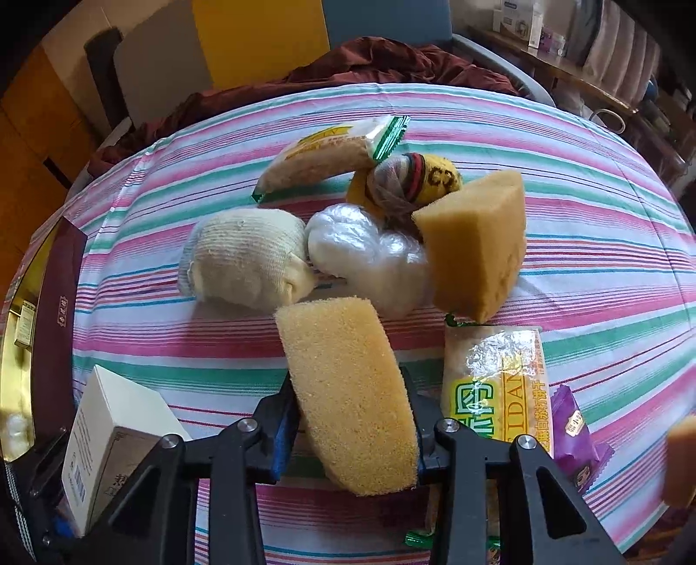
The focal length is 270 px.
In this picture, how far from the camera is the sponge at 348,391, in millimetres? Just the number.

76

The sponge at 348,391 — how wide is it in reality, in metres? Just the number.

0.032

